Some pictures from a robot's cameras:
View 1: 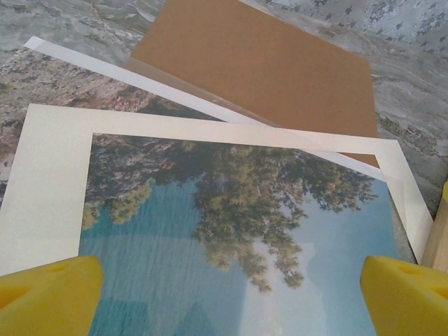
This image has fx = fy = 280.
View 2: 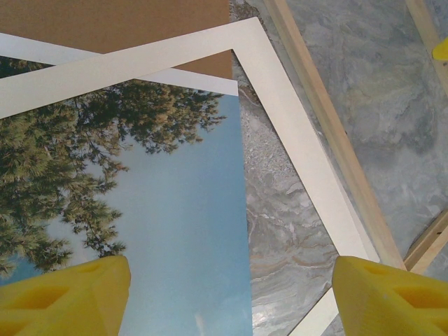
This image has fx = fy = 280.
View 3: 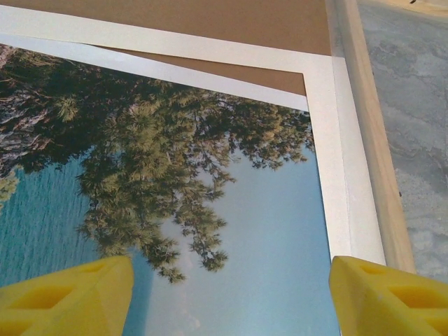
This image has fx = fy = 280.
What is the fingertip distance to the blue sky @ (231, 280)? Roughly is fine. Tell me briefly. 10 cm away.
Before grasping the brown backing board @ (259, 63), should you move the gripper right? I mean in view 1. Yes.
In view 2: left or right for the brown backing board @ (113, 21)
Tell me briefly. Going by the photo, left.
